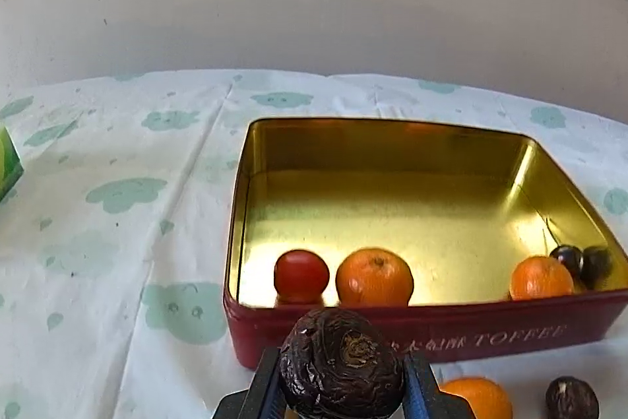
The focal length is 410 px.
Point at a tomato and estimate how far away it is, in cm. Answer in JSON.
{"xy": [301, 276], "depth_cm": 21.5}
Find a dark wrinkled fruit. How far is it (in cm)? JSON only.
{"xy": [341, 379], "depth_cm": 10.0}
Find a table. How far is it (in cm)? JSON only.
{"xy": [77, 336], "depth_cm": 19.3}
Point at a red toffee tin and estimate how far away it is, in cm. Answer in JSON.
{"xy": [433, 336], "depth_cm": 18.8}
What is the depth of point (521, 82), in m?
0.61
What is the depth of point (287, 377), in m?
0.10
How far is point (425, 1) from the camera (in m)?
0.52
